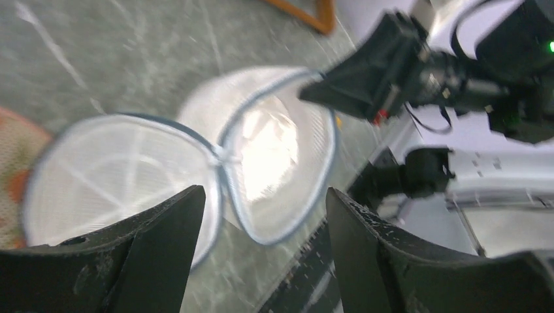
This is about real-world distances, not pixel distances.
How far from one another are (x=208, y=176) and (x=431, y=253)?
212 mm

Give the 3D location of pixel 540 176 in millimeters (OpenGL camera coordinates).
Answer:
(395, -27, -417)

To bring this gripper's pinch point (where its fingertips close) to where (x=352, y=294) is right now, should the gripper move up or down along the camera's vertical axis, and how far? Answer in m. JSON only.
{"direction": "down", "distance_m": 0.031}

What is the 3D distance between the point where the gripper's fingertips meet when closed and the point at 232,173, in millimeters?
124

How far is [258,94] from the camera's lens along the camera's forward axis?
27.3 centimetres

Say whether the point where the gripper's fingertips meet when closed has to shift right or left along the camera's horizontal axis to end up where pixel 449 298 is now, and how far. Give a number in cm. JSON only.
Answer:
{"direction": "right", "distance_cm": 3.7}

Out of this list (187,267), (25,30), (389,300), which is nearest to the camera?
(389,300)

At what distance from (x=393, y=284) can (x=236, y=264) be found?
329 mm

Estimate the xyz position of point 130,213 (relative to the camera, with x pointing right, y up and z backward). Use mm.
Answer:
(-119, -45, -229)

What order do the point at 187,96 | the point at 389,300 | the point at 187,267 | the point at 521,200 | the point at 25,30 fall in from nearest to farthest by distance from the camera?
the point at 389,300
the point at 187,267
the point at 25,30
the point at 187,96
the point at 521,200

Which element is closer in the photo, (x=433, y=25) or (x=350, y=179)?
(x=433, y=25)

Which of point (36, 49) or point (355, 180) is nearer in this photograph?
point (36, 49)

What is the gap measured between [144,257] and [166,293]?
0.03 m

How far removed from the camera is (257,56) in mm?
470

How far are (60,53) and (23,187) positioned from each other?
0.15 meters

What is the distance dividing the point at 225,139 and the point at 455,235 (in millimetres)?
802

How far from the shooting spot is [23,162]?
224mm

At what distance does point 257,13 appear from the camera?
1.616ft

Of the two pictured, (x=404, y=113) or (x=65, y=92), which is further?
(x=404, y=113)

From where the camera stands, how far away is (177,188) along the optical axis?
0.24 metres

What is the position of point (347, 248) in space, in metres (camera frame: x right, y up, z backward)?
(0.026, -0.033, -0.105)

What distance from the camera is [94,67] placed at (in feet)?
1.02

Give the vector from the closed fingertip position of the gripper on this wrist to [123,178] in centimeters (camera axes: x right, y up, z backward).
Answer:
(-12.2, 0.0, -8.6)

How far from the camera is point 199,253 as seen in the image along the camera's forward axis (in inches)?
9.81

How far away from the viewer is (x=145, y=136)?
0.24 m

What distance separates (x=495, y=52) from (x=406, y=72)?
0.08m

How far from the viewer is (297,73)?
28.2cm
